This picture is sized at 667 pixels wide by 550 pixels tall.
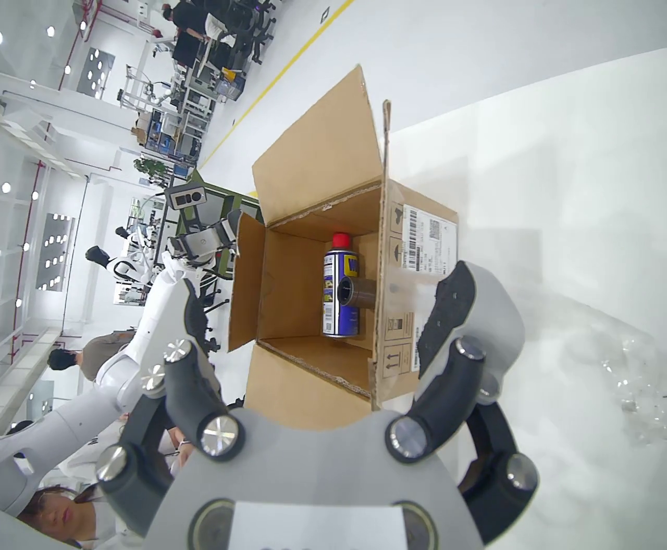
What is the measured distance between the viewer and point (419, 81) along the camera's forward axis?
1.258m

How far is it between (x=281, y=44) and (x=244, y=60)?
1.142 metres

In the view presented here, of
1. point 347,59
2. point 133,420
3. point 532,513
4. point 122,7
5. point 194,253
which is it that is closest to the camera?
point 133,420

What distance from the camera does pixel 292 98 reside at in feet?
8.316

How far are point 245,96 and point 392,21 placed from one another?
10.573 ft

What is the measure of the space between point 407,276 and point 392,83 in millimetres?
1625

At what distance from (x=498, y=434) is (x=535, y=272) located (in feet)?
0.952

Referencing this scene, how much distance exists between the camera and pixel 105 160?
548.3 cm

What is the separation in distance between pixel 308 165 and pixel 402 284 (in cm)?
20.6

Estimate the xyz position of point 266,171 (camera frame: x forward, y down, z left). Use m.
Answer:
(0.450, -0.169, 0.102)

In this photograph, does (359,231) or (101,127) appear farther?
(101,127)

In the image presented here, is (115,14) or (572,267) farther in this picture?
(115,14)

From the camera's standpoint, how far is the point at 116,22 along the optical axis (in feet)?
15.761

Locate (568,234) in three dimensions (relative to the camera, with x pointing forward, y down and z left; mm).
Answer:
(251, -33, -270)

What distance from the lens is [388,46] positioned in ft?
4.866

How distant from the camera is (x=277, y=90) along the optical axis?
2.917 metres

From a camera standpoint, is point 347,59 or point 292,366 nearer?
point 292,366

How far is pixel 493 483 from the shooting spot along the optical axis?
56 millimetres

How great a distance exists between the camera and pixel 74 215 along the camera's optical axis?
534.1cm

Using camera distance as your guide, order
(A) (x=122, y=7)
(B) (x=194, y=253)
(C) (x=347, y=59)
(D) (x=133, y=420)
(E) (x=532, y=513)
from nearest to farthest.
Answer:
(D) (x=133, y=420) → (E) (x=532, y=513) → (B) (x=194, y=253) → (C) (x=347, y=59) → (A) (x=122, y=7)

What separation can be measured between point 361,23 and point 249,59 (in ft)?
10.022

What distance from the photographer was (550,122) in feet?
0.884

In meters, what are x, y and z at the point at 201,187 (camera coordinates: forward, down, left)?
(0.469, -0.146, 0.229)
